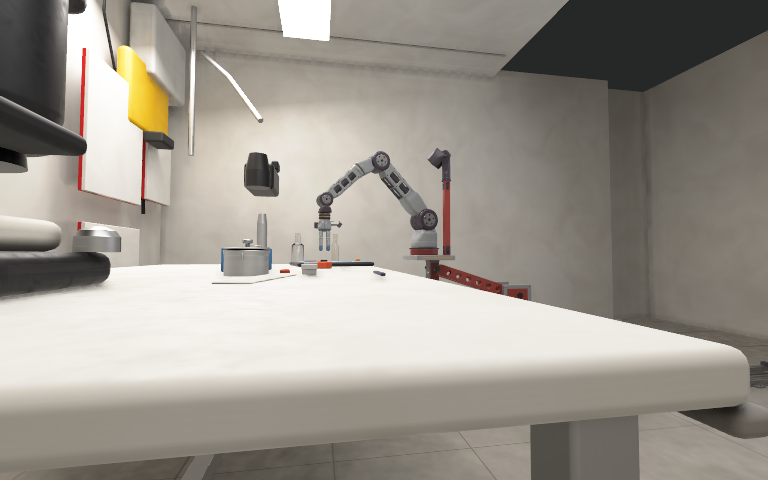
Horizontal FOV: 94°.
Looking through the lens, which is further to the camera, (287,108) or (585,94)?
(585,94)

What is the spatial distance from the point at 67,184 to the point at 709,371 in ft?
10.119

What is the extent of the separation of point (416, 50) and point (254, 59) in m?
1.743

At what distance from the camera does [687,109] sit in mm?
4420

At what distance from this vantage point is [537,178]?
14.620 ft

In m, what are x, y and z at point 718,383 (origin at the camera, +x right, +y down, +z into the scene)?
(0.262, 0.112, 0.283)

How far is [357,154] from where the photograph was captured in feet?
13.346

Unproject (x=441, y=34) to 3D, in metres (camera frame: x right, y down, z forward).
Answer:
(0.562, -2.008, 3.540)

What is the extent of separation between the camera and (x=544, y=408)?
256 mm

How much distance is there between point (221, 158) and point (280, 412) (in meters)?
4.059

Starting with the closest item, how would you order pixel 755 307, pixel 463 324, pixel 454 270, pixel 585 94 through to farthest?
pixel 463 324 → pixel 454 270 → pixel 755 307 → pixel 585 94

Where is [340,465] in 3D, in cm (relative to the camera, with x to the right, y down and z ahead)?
(-17.6, 91.3, 146.6)

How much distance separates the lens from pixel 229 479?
137.5 centimetres

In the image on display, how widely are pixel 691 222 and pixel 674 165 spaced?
0.762m

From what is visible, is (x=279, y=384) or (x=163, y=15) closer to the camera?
(x=279, y=384)

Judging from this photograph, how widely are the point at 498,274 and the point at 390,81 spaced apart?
2.585 m

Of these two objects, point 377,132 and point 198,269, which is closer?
point 198,269

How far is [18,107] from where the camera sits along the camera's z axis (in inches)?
25.64

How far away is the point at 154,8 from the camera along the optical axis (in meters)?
3.026

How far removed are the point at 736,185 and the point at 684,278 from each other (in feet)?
3.922

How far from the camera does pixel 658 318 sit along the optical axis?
477.6 cm

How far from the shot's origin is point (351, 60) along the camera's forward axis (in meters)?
4.016

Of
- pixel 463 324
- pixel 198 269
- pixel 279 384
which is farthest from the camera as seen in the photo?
pixel 198 269
